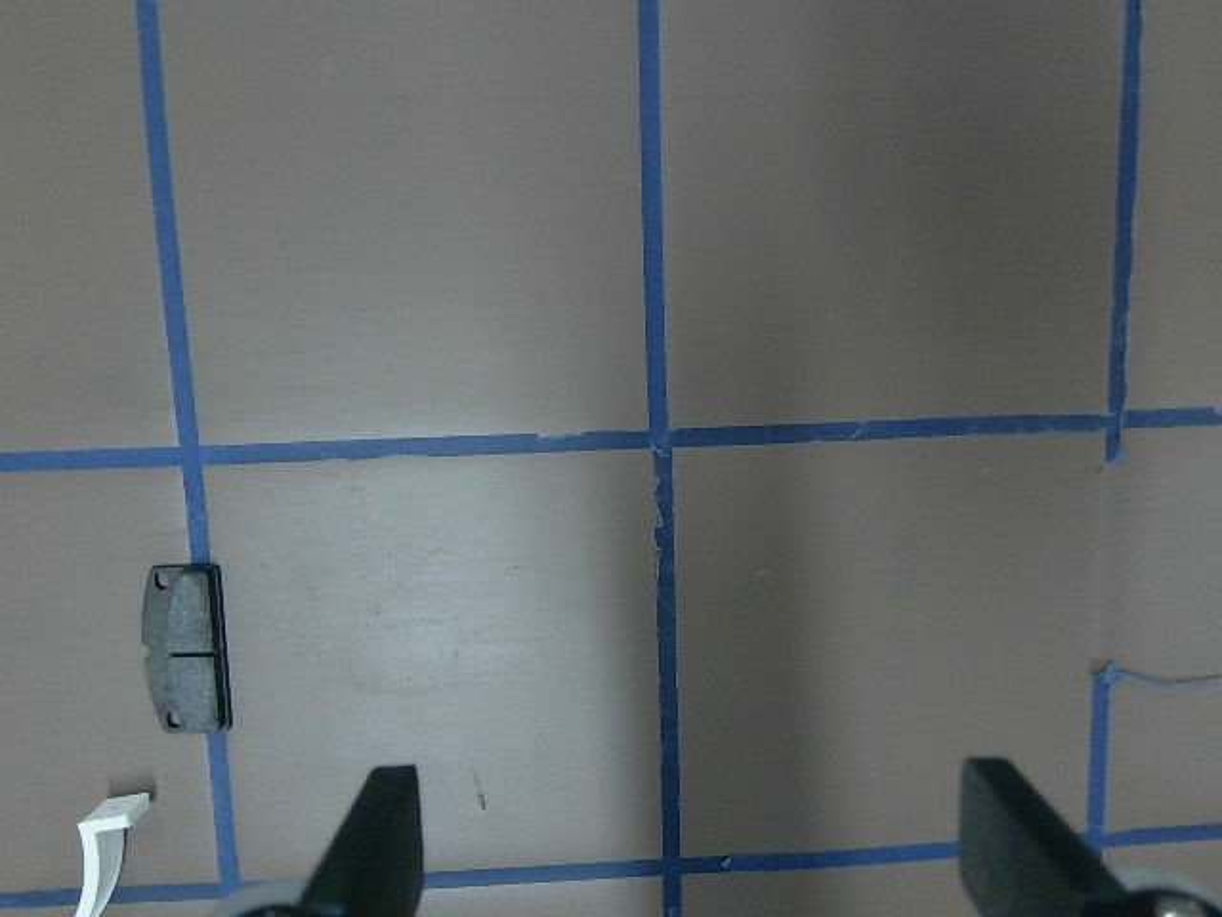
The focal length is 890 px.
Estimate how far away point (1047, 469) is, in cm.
47.3
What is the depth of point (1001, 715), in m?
0.49
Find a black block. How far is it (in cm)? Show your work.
Location: (188, 646)
Edges: (178, 565), (191, 732)
Apparent size = sqrt((191 - 178)^2 + (732 - 565)^2) = 168 px
True size ≈ 8.9 cm
Distance = focal length * true size / apparent size = 890 * 8.9 / 168 = 47.1 cm
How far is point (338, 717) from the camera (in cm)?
47.4
